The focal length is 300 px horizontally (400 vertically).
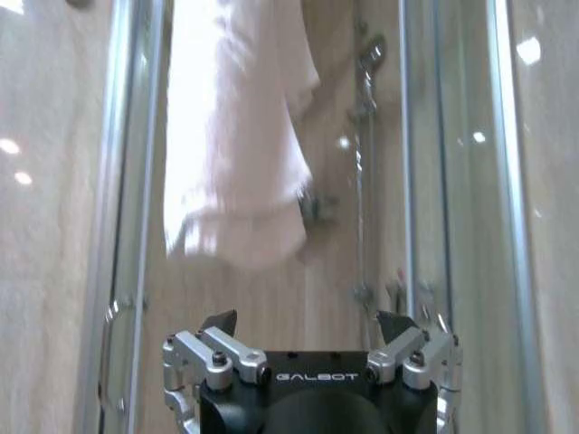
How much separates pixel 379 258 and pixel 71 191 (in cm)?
87.0

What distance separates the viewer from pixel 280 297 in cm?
108.8

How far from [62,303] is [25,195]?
212mm

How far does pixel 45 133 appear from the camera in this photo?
0.736 meters

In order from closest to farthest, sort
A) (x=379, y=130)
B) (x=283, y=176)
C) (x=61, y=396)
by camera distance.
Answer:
(x=283, y=176), (x=61, y=396), (x=379, y=130)

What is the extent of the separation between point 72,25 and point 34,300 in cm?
54.9

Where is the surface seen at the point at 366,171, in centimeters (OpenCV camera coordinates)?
(23.2, -11.9, 93.2)

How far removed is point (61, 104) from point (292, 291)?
32.16 inches

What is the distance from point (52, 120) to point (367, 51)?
3.015ft

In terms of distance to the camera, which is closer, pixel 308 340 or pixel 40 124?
pixel 40 124

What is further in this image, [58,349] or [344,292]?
[344,292]

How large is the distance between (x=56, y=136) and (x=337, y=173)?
2.672ft

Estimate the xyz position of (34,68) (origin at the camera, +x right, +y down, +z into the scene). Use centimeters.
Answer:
(-65.7, -29.1, 74.8)

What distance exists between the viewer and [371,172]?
93.3 cm

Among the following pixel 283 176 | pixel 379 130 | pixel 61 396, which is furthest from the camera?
pixel 379 130

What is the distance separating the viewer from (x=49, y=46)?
76.7 centimetres

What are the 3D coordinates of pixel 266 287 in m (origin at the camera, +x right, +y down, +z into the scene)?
(-0.097, 0.180, 1.066)

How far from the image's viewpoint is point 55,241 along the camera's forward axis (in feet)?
2.378

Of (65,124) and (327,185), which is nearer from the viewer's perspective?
(65,124)

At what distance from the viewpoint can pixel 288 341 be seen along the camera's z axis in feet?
3.556

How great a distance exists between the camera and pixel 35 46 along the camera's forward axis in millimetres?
754

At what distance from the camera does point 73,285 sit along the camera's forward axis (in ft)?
2.399

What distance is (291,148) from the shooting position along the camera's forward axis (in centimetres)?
39.8
